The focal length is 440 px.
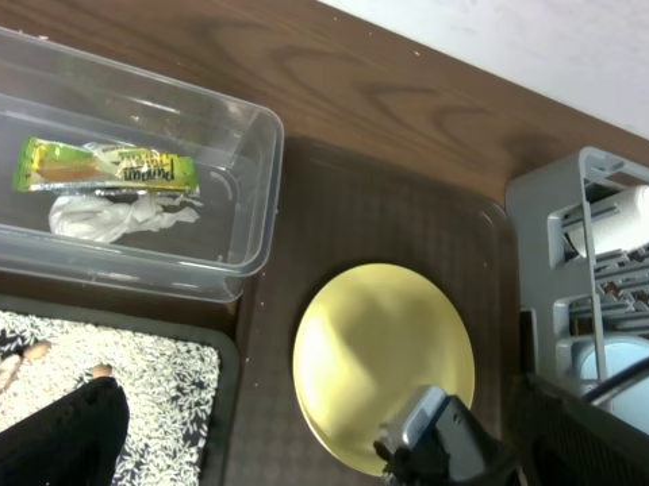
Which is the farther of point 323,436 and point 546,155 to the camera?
point 546,155

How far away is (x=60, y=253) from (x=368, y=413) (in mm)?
287

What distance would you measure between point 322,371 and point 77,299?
0.694 ft

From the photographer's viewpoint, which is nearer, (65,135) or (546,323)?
(65,135)

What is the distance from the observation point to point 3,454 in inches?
2.35

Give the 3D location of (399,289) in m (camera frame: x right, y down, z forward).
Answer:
(0.076, 0.047, 0.449)

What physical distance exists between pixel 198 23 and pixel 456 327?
41.4 cm

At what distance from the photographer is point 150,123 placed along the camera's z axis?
1.246ft

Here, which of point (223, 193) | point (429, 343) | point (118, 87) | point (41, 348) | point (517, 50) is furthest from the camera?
point (517, 50)

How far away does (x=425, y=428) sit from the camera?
0.235m

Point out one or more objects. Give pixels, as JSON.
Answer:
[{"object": "clear tub", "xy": [256, 161]}]

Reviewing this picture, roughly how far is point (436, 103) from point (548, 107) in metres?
0.199

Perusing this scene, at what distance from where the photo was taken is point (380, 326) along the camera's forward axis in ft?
1.410

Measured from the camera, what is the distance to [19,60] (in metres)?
0.334

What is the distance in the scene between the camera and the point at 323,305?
0.409m

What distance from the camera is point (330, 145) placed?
1.530 ft

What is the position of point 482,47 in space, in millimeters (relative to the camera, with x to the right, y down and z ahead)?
(202, -251, 566)

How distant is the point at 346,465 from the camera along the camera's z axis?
375mm
